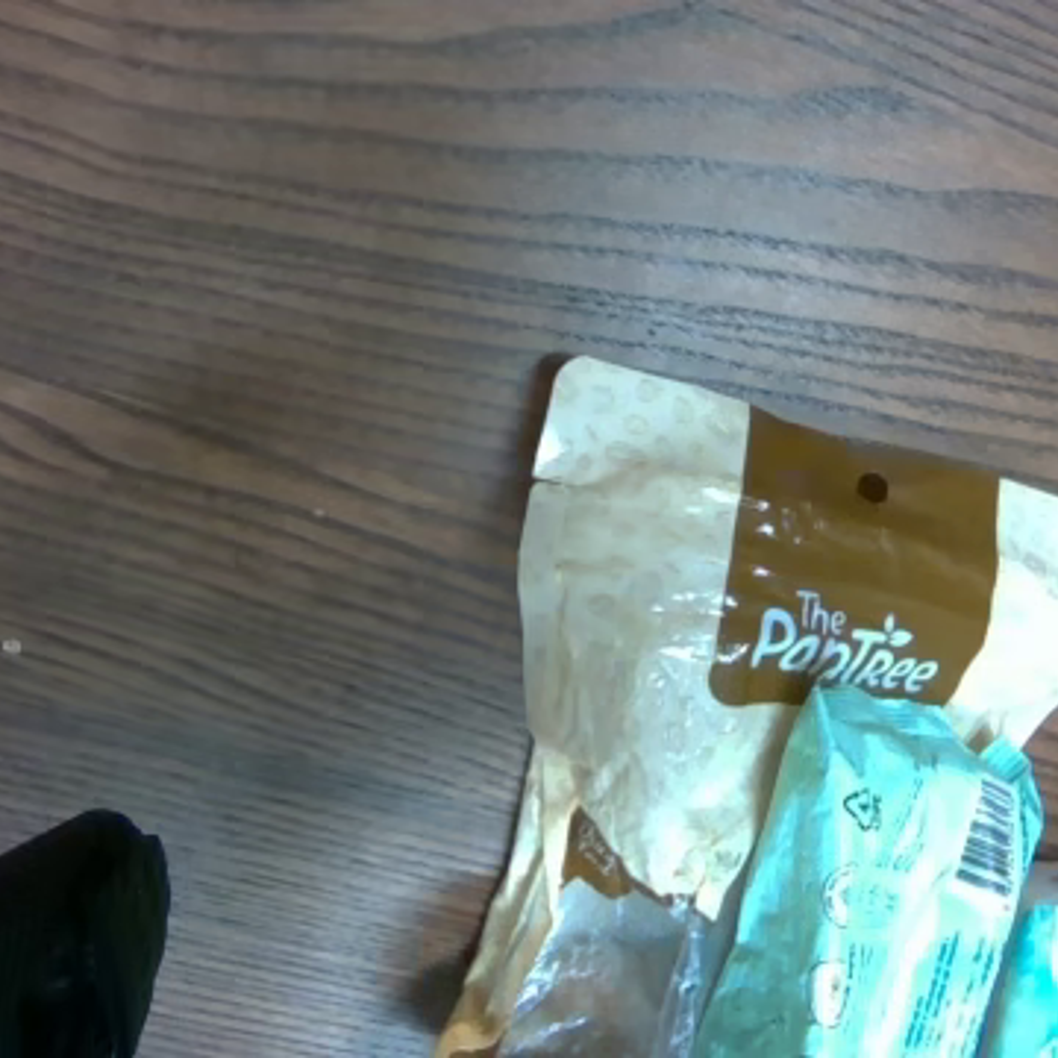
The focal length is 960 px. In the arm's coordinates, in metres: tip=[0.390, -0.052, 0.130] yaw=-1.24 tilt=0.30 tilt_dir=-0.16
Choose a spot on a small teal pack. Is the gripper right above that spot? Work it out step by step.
Small teal pack: at (894, 850)
Spot straight below the gripper: (535, 595)
Gap right in the image ≈ 0.073 m
Gap up in the image ≈ -0.052 m
Image right, in the arm's axes = (cos(yaw), sin(yaw)) = (cos(-1.24), sin(-1.24)) = (0.325, -0.946)
Image up, in the arm's axes = (-sin(yaw), cos(yaw)) = (0.946, 0.325)
Move = gap right × image right + gap up × image up = 0.073 × (0.325, -0.946) + (-0.052) × (0.946, 0.325) = (-0.025, -0.086) m
Goal = tip + move = (0.390, -0.052) + (-0.025, -0.086) = (0.365, -0.138) m
Length of the move = √((-0.025)² + (-0.086)²) = 0.090 m
Lined up (within 0.02 m)? 0.090 ≥ 0.02, so no
